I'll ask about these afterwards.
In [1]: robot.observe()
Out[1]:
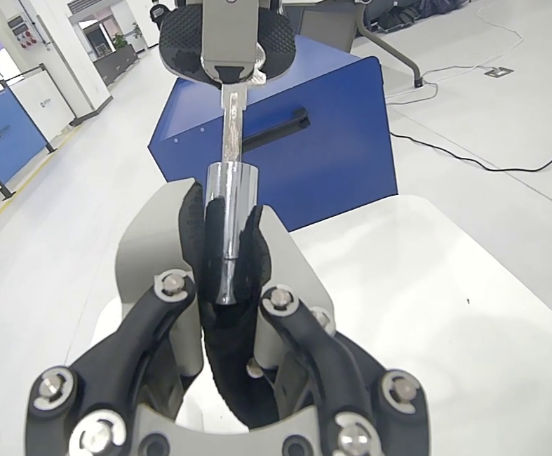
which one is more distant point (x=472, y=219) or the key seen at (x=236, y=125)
point (x=472, y=219)
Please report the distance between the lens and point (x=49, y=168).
~400.0 centimetres
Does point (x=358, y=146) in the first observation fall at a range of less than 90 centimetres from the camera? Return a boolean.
true
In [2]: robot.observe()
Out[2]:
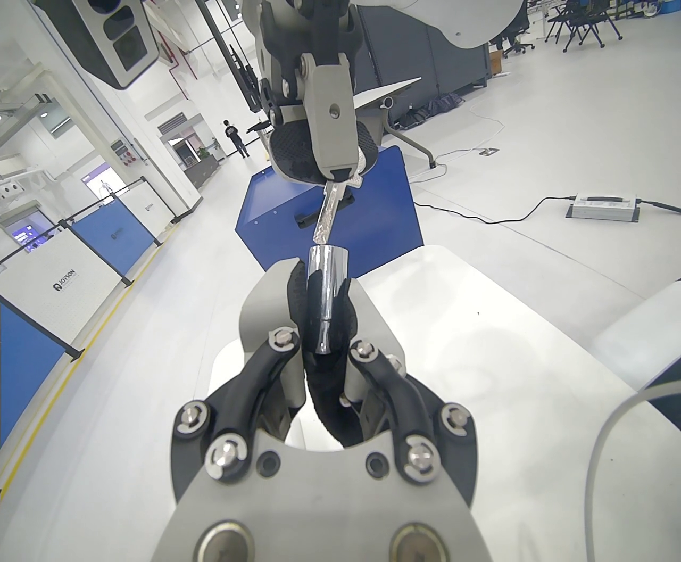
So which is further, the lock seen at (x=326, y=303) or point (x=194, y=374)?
point (x=194, y=374)
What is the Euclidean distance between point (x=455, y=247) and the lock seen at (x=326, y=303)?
~160.3 centimetres
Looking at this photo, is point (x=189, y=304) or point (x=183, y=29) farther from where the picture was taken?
point (x=183, y=29)
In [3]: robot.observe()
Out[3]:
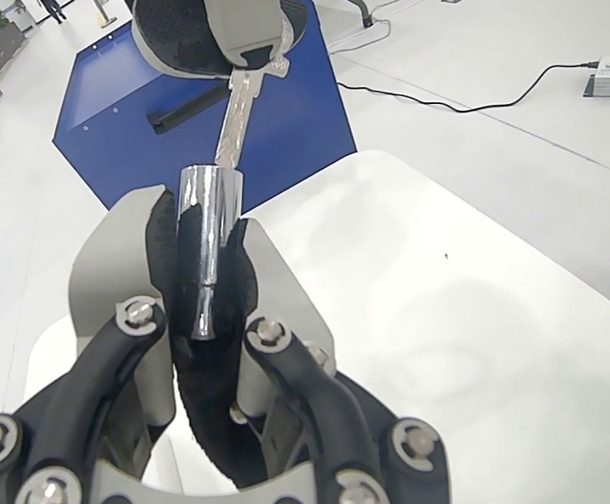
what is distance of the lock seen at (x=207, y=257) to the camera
~11.0 centimetres
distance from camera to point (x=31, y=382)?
~50.2 centimetres
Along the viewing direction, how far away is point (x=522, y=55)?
~180.3 centimetres
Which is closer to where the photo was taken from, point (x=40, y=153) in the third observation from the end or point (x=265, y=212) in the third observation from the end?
point (x=265, y=212) in the third observation from the end
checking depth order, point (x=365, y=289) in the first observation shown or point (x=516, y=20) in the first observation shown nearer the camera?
point (x=365, y=289) in the first observation shown
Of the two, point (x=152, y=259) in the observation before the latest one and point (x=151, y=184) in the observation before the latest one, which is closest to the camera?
point (x=152, y=259) in the observation before the latest one
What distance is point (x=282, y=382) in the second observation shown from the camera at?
~8.5 centimetres
